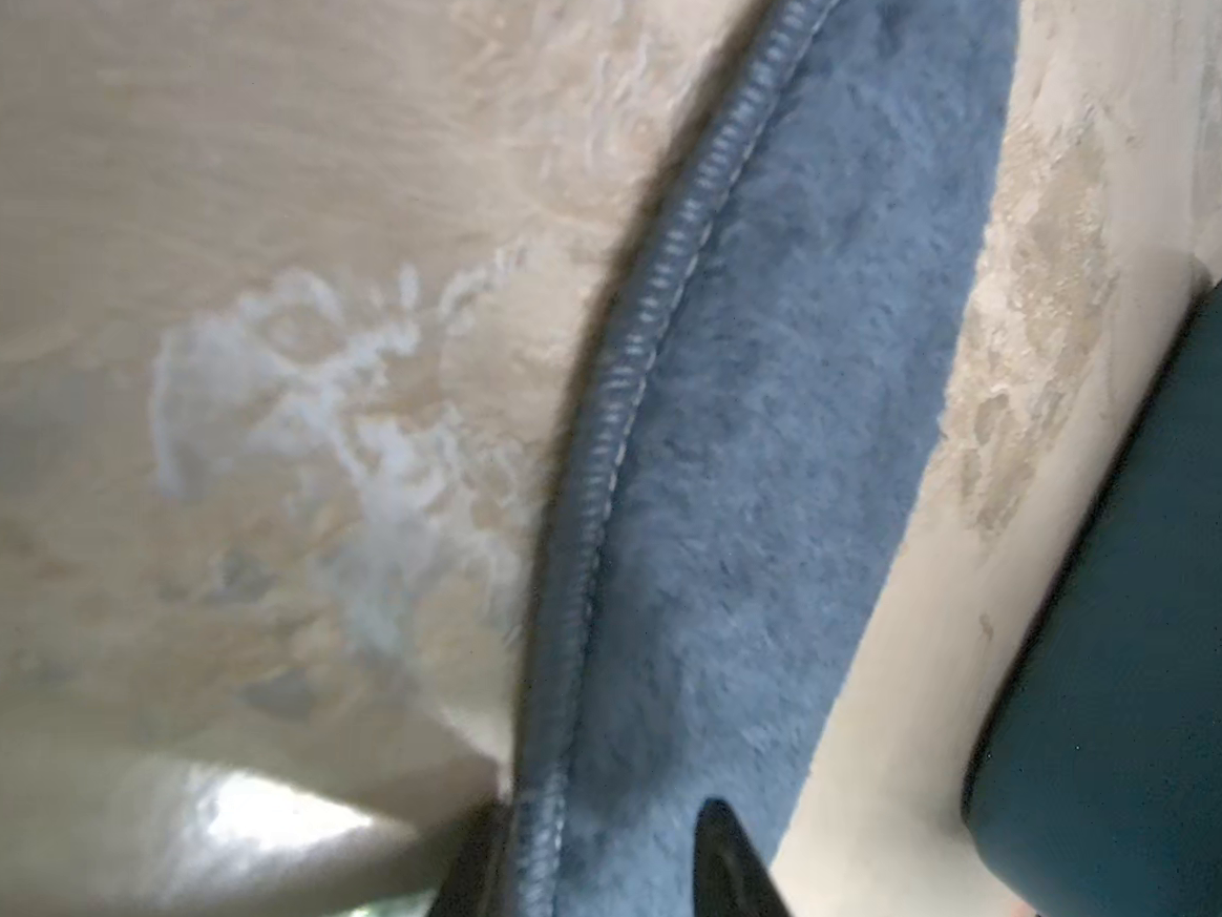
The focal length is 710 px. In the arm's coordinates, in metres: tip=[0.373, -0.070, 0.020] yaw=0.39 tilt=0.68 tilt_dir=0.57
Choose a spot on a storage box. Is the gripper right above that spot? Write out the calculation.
Storage box: at (1215, 604)
Where the gripper would land: (610, 828)
Offset right in the picture ~ 0.191 m
Offset up in the picture ~ -0.030 m (measured in the arm's xy plane; from this camera angle, the point appears above the landing spot)
Picture right, in the arm's axes = (cos(yaw), sin(yaw)) = (cos(0.39), sin(0.39)) = (0.925, 0.380)
Picture up, in the arm's axes = (-sin(yaw), cos(yaw)) = (-0.380, 0.925)
Move = offset right * picture right + offset up * picture up = 0.191 * (0.925, 0.380) + (-0.030) * (-0.380, 0.925) = (0.188, 0.045) m
New position = tip + move = (0.373, -0.070) + (0.188, 0.045) = (0.561, -0.025) m
Distance to move = sqrt(0.188**2 + 0.045**2) = 0.193 m
Lined up (within 0.02 m)? 0.193 >= 0.02, so no
